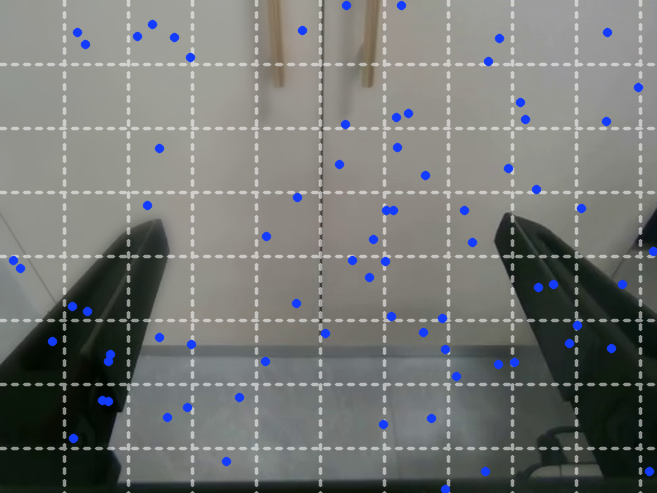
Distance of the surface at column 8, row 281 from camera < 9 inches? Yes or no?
No.
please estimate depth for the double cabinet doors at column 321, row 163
17.9 inches.
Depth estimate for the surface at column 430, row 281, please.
23.2 inches.
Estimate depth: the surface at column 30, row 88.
15.1 inches.
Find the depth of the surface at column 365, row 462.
26.2 inches.
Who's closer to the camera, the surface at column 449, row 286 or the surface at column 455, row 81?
The surface at column 455, row 81.
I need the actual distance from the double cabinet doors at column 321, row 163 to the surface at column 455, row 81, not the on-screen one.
5.7 inches.
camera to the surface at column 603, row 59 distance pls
15.8 inches.
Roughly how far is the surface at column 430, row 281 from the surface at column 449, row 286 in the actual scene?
1.2 inches.
